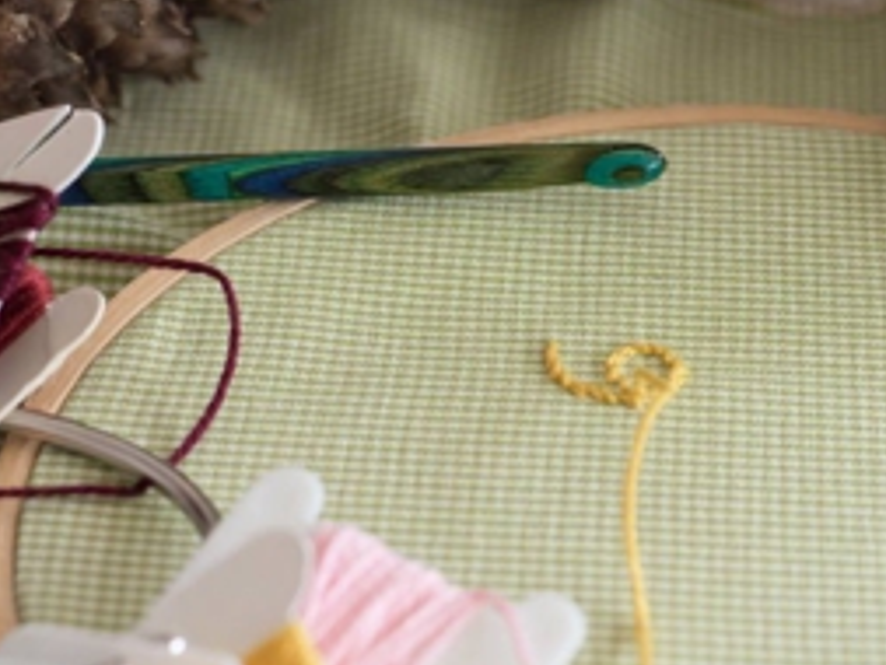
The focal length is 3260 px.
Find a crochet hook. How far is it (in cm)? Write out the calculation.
Pixel: (362, 176)
Opposite edges: (61, 197), (663, 162)
Apparent size = √((663 − 61)² + (197 − 162)²) = 603 px
True size ≈ 8.0 cm
Depth = focal length × true size ÷ apparent size = 3260 × 8.0 ÷ 603 = 43.3 cm
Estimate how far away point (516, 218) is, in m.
0.437
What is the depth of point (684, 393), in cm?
41.3
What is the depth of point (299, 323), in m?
0.419
